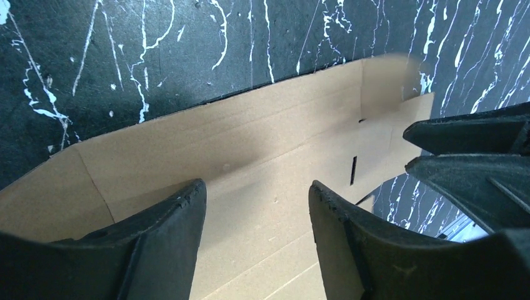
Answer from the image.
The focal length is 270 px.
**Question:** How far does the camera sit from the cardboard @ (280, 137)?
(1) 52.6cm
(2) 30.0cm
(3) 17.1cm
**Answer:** 3

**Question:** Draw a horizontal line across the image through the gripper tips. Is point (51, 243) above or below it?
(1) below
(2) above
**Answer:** 1

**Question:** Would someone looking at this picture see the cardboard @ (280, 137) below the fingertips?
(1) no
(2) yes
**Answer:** 1

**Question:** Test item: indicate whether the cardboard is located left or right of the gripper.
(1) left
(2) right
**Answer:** 2

